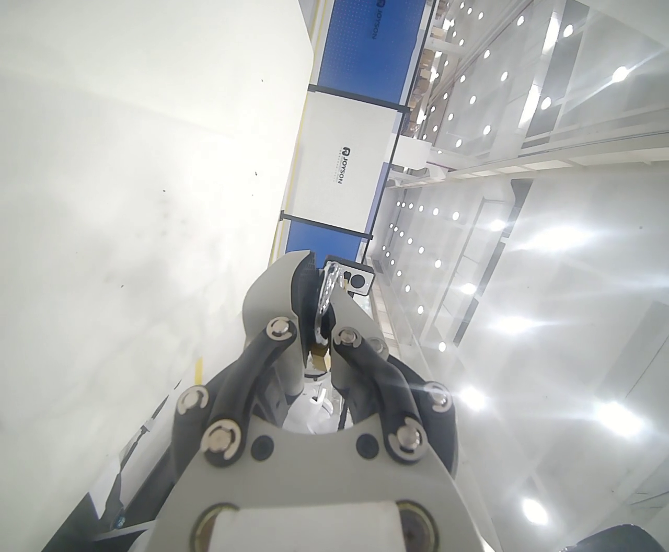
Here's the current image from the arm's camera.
I need to know which of pixel (303, 188) and pixel (374, 99) is farther from the camera. Format: JSON Answer: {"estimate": "pixel (303, 188)"}
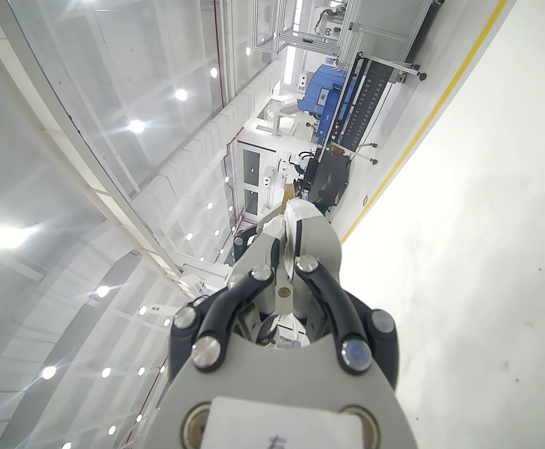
I need to know which of pixel (499, 206) and pixel (377, 402) is farther from the camera. Format: JSON Answer: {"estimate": "pixel (499, 206)"}
